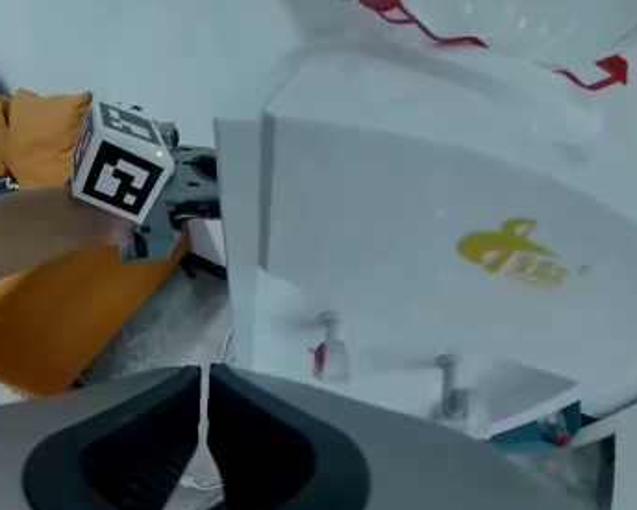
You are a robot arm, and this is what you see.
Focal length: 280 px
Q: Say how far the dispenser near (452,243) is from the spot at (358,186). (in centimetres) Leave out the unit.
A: 4.8
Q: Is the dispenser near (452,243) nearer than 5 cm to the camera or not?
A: No
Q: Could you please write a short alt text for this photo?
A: A tilted close-up of a white appliance with two taps and a yellow logo, with a hand, a black-and-white marker cube and orange furniture to the left.
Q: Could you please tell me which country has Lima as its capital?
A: Peru
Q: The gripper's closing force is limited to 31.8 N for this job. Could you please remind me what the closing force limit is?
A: 31.8 N
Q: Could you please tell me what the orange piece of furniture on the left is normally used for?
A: It is normally used for sitting or lounging on.
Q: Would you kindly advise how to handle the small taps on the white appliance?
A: Operate them gently and keep your fingers clear of the outlets, as one may release hot water.
